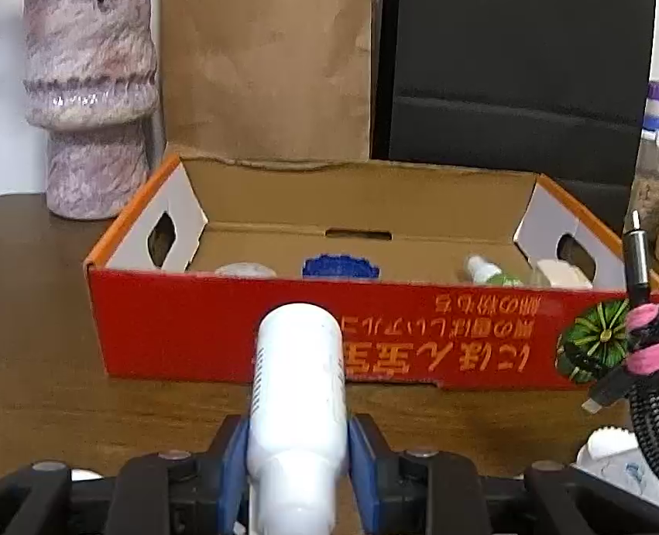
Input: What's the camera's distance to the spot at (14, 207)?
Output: 22.2 in
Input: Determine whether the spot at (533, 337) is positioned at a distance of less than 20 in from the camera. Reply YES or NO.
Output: YES
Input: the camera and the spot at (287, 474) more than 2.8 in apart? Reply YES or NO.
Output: YES
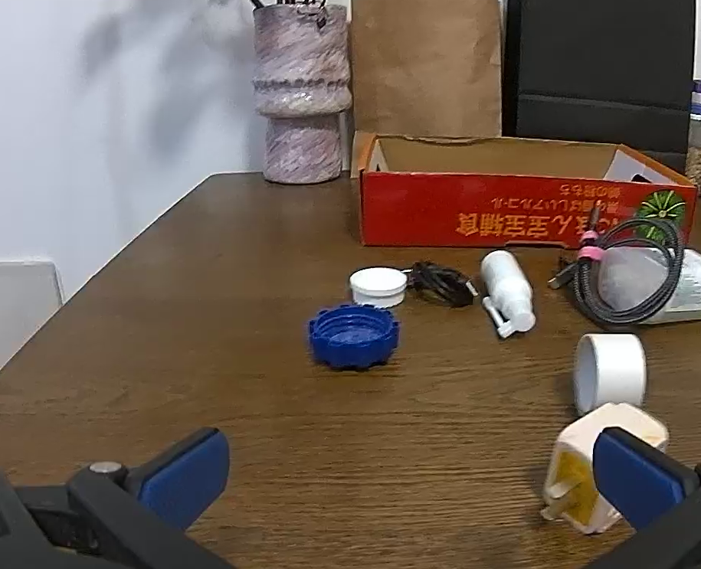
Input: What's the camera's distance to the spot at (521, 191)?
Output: 19.6 in
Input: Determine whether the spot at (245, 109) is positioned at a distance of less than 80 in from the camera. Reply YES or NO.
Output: YES
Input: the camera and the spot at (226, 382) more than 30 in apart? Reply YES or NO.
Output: NO
